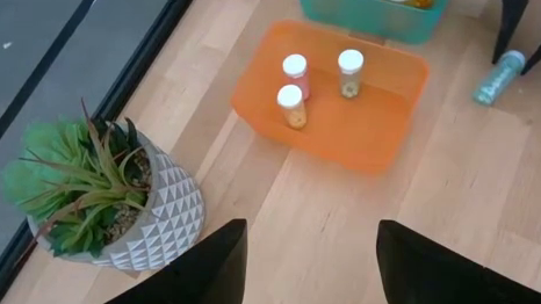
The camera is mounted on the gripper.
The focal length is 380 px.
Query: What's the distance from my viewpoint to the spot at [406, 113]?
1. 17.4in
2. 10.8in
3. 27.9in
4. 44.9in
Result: 1.
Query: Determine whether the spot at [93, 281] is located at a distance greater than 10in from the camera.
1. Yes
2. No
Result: 1.
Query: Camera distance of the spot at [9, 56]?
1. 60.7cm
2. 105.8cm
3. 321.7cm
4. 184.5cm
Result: 4.
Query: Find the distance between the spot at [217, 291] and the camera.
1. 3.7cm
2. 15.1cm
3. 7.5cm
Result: 3.
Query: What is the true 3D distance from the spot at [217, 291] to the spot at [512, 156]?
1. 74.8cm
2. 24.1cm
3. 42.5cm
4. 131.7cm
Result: 3.
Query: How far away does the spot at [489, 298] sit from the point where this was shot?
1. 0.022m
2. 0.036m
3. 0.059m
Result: 3.
